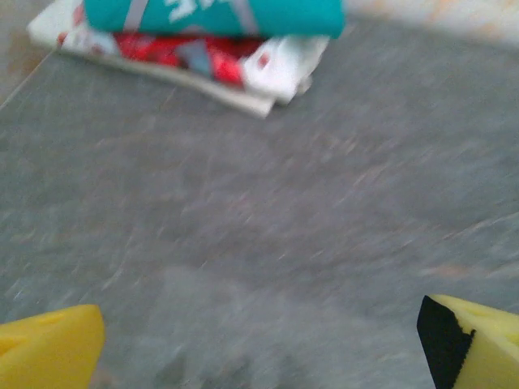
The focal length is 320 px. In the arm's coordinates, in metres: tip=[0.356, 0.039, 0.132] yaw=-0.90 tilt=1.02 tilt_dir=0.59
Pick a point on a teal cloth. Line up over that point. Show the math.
Teal cloth: pixel (278, 18)
Where the gripper would land: (238, 354)
Gap right in the image ≈ 0.023 m
Gap up in the image ≈ 0.248 m
Image right, in the arm's axes = (cos(yaw), sin(yaw)) = (cos(-0.90), sin(-0.90)) = (0.622, -0.783)
Image up, in the arm's axes = (-sin(yaw), cos(yaw)) = (0.783, 0.622)
Move = gap right × image right + gap up × image up = 0.023 × (0.622, -0.783) + 0.248 × (0.783, 0.622) = (0.208, 0.136) m
Target = tip + move = (0.356, 0.039) + (0.208, 0.136) = (0.564, 0.175) m
Length of the move = √(0.208² + 0.136²) = 0.249 m
Already lined up (within 0.02 m)? 0.249 ≥ 0.02, so no
